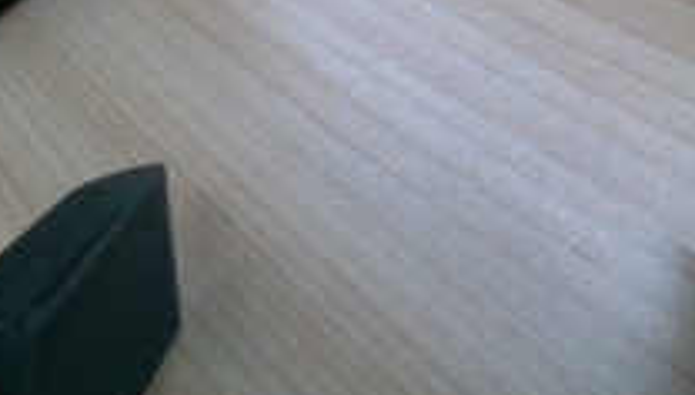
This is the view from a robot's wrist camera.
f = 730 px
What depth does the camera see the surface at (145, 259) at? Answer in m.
0.08 m

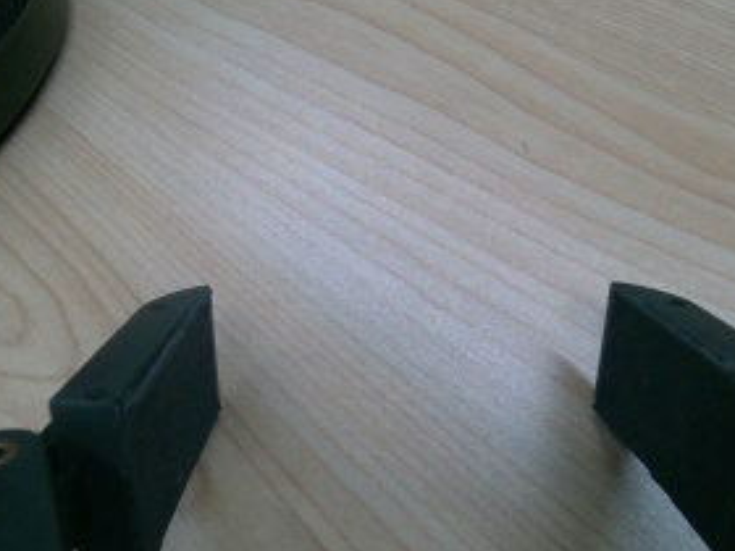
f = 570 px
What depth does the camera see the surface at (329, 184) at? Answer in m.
0.13 m

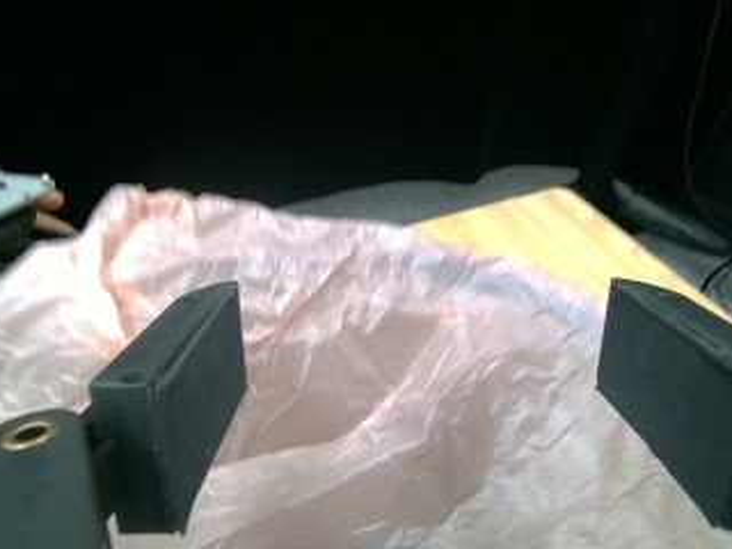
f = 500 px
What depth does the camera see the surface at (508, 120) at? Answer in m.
1.48 m

